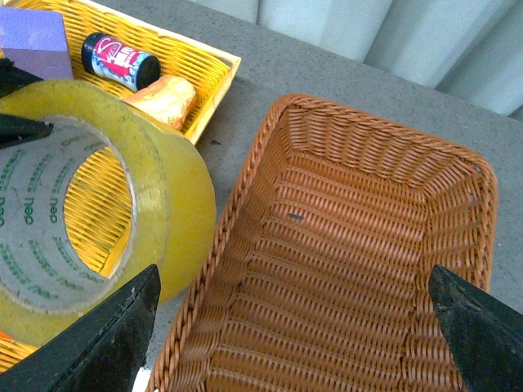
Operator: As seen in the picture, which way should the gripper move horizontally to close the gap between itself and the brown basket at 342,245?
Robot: right
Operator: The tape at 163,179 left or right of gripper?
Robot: left
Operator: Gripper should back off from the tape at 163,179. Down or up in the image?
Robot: down
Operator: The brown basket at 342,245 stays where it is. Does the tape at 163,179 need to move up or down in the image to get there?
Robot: down
